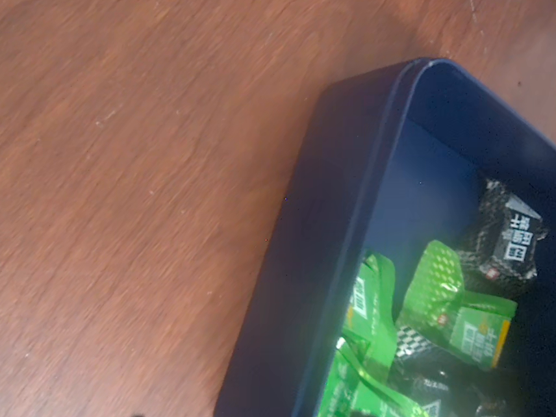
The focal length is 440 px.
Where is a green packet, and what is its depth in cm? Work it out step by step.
Pixel: (461, 317)
Opposite edges: (412, 280), (508, 330)
Size in the image = sqrt((508 - 412)**2 + (330 - 280)**2) = 108 px
True size ~ 6.1 cm
Distance from the camera = focal length * true size / size in the image = 440 * 6.1 / 108 = 24.9 cm
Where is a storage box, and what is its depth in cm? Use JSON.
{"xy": [409, 201], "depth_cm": 24.6}
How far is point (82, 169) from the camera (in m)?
0.17
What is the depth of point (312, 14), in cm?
21.8
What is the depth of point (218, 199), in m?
0.20
